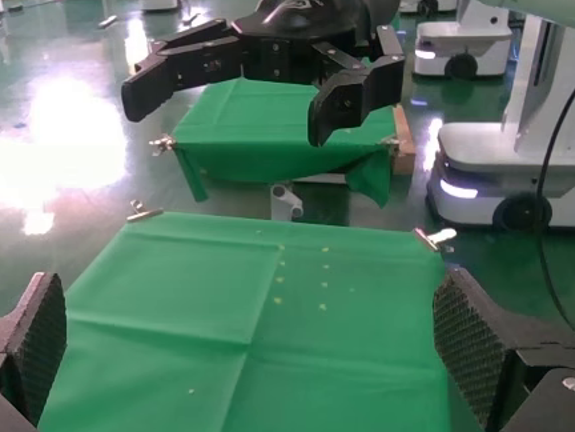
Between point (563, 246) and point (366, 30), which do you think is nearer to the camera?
point (366, 30)

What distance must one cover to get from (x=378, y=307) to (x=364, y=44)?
0.57 m

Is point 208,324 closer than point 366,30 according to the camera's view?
No

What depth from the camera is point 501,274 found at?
6.259ft

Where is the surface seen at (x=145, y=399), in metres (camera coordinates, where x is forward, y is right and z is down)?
(0.677, -0.173, 0.223)

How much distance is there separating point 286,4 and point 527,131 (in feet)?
5.84

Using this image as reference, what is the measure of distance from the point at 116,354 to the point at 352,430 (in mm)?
314

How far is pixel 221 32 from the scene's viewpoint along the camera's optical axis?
349 millimetres

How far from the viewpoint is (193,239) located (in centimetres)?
98.0

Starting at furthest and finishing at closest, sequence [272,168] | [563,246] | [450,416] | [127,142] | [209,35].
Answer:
[127,142], [563,246], [272,168], [450,416], [209,35]

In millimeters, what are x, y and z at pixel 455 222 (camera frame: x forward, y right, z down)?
(2161, 589, 26)

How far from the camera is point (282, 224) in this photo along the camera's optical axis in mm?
1044

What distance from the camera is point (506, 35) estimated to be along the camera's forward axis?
383.9 centimetres

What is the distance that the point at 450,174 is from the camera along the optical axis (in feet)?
6.98

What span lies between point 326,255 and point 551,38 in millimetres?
1248

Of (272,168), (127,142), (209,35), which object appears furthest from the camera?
(127,142)

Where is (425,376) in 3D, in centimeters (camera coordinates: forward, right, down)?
(75.8, 17.4, 20.7)

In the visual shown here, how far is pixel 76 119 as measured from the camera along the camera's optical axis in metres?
3.13

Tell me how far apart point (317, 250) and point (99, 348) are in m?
0.41

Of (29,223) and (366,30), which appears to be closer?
(366,30)

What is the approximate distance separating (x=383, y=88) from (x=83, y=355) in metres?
0.57

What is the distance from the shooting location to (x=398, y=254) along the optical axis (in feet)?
3.27

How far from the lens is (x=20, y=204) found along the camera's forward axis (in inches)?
91.06
